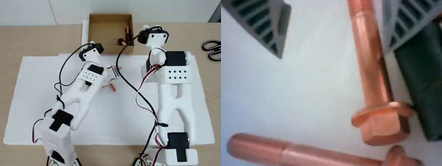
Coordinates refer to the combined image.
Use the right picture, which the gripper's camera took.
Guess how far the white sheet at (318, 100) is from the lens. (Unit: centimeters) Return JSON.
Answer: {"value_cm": 13.4}
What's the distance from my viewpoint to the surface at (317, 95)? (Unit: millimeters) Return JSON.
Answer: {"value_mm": 133}
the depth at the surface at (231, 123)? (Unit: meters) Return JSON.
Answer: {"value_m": 0.129}
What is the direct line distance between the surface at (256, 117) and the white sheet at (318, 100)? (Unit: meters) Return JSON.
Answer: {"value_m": 0.053}
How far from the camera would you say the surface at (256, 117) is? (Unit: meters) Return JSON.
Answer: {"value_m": 0.130}
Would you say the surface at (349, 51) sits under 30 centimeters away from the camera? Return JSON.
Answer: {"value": true}
